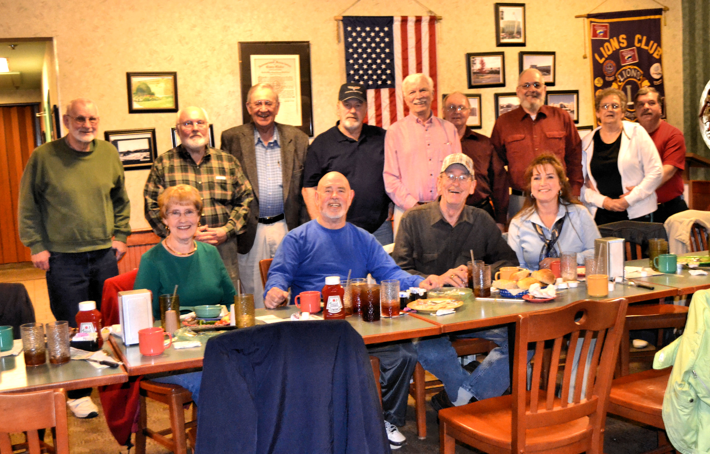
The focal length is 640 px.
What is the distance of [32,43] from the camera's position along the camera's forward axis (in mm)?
7156

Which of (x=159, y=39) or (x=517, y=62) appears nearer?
(x=159, y=39)

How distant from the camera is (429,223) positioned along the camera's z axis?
3.53 m

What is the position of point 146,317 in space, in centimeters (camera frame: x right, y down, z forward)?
(-77, 33, 236)

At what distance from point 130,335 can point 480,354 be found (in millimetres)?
1835

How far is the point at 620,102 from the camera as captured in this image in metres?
4.69

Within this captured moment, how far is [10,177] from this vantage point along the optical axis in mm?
10883

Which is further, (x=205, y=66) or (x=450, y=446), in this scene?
(x=205, y=66)

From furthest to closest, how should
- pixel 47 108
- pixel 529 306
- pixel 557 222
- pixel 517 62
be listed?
pixel 47 108 > pixel 517 62 > pixel 557 222 > pixel 529 306

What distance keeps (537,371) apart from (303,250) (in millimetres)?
1457

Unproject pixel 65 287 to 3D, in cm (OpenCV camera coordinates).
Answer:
(-179, 37, 396)

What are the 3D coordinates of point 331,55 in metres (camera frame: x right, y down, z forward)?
(-0.21, -1.52, 5.69)

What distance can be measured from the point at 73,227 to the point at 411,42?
134 inches

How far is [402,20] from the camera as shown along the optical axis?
19.1 ft

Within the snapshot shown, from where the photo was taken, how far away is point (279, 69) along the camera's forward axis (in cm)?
553

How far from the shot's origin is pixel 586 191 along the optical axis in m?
4.75

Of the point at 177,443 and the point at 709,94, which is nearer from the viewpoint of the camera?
the point at 177,443

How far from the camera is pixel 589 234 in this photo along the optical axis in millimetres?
3549

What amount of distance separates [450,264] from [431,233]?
0.20 m

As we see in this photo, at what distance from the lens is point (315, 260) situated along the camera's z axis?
10.6 ft

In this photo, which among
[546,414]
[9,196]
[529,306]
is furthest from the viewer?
[9,196]

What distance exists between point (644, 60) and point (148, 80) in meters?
4.93

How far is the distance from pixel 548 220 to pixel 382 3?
10.2ft
